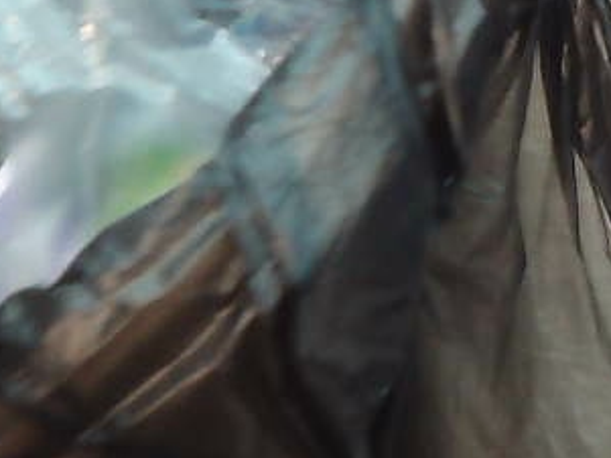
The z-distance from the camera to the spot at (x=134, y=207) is 14 centimeters.
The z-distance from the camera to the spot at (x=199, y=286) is 12 centimeters.
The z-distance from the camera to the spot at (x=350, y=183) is 13 centimeters.
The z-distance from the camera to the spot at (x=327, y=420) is 13 centimeters.
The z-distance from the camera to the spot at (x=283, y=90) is 14 centimeters.
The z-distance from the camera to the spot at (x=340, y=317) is 13 centimeters.
